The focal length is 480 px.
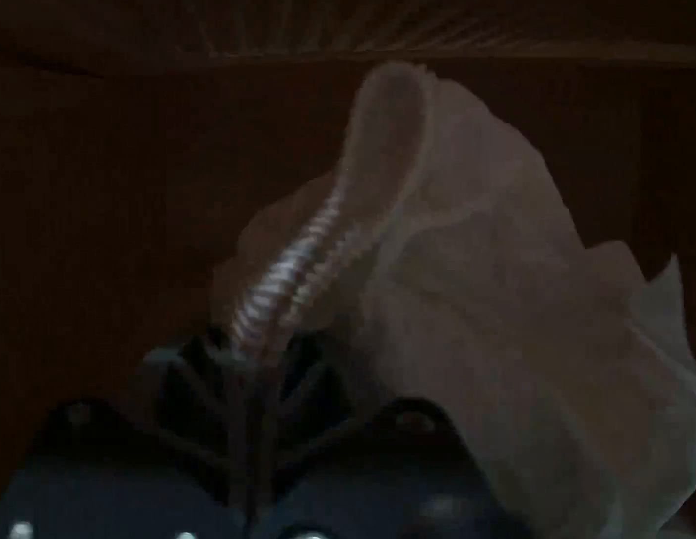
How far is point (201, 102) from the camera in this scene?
1.030 ft

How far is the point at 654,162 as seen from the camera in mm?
370

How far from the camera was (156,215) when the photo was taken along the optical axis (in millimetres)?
308

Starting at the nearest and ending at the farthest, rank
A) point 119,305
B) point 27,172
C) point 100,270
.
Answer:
point 27,172
point 100,270
point 119,305

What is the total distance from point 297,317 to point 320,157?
0.252 meters

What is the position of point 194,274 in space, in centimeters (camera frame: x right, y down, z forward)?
(-10.9, 0.7, 34.2)

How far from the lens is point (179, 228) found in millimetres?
341

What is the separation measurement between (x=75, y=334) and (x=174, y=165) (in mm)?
176

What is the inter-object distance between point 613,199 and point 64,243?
0.394 meters

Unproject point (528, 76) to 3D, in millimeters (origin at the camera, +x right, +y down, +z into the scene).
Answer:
(136, -139, 347)

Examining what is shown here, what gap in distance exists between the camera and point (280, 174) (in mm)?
340

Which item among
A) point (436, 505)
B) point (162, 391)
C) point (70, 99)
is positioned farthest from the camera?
point (70, 99)

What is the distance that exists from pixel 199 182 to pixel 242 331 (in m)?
0.252

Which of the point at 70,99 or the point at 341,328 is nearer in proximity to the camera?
the point at 341,328

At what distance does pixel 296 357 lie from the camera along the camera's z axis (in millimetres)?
106

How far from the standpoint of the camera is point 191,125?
31.8cm

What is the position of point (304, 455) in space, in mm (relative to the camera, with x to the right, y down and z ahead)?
(-6, 28, 73)

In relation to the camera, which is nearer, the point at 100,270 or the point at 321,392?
the point at 321,392

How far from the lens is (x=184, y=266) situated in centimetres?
35.0

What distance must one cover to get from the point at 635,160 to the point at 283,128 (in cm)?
28.0

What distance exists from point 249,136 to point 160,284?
0.399 ft

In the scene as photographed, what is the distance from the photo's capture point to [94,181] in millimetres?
197

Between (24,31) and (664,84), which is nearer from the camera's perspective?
(24,31)
